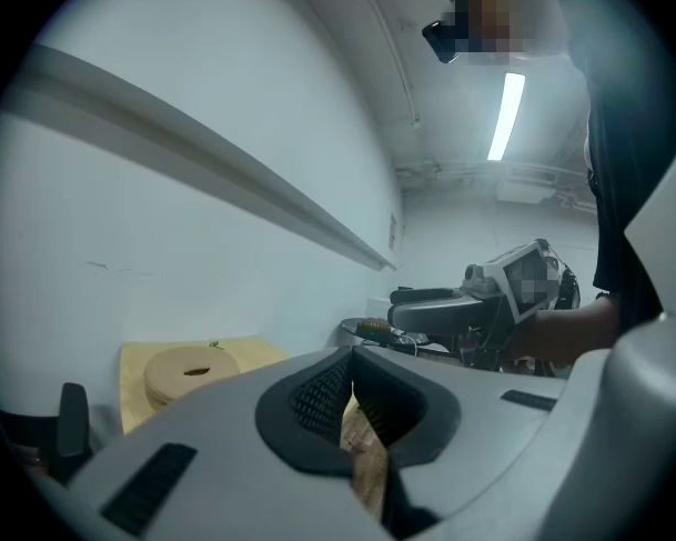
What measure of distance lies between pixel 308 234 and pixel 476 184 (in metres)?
3.241

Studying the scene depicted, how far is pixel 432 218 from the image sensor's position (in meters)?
2.772

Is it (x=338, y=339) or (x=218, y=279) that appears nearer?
(x=218, y=279)

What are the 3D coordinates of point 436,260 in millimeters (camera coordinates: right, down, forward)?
(1734, -173, 2668)

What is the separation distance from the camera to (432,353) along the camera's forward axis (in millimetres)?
2360

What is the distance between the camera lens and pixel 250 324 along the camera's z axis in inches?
30.51

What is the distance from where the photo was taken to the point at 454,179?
2.320 metres

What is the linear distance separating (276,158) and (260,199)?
22.4 cm

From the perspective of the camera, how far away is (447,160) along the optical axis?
194.6 cm

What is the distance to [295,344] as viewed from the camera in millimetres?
1063

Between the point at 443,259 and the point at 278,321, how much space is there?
9.187 feet

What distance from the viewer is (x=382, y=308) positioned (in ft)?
4.016

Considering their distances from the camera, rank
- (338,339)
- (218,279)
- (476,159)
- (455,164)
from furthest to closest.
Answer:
(455,164) > (476,159) > (338,339) > (218,279)

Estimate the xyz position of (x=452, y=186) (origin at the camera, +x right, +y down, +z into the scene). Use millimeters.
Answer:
(2104, -1570, 2517)

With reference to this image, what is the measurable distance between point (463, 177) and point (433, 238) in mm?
1190

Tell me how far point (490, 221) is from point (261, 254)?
3.446 m

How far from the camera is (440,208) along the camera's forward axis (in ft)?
8.874

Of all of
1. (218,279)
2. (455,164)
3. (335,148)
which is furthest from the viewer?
(455,164)

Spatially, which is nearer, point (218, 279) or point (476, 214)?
point (218, 279)

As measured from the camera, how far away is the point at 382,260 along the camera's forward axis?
2256 millimetres

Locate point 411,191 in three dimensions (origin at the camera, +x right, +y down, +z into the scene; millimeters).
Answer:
(1427, -1554, 2930)

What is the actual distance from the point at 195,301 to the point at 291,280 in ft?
1.742

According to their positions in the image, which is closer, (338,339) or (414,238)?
(338,339)
